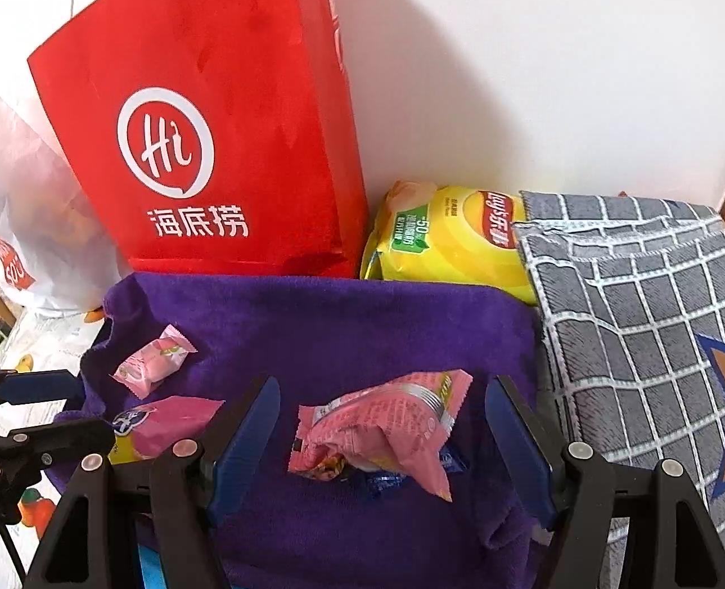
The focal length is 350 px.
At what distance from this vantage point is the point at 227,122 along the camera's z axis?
167 millimetres

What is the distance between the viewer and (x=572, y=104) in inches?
8.90

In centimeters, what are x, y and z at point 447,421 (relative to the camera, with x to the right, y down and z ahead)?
(4.0, 6.1, 15.6)

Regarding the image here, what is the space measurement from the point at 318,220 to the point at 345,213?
26mm

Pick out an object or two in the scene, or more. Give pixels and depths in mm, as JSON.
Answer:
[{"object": "peach candy", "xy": [154, 357], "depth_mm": 227}, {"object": "crumpled pink packet", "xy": [382, 427], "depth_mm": 134}, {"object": "red paper bag", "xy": [219, 121], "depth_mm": 166}, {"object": "yellow chips bag", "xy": [449, 239], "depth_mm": 254}, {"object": "sweet-potato packet", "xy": [162, 427], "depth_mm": 151}]

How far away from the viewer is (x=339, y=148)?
0.689 ft

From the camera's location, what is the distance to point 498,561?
0.122 m

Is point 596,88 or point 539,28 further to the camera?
point 596,88

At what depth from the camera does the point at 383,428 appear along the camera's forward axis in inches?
5.25

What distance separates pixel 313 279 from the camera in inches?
9.88

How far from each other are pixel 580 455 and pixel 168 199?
0.269m

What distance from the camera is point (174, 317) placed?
279mm

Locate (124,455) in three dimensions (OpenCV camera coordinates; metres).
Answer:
(-0.127, 0.084, 0.136)

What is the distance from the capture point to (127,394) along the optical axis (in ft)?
0.765

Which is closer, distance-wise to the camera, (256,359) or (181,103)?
(181,103)

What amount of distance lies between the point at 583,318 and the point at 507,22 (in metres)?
0.224

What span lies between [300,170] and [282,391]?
14.5 centimetres

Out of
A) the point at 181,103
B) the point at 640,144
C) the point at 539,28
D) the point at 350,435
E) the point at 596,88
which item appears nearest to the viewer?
the point at 350,435
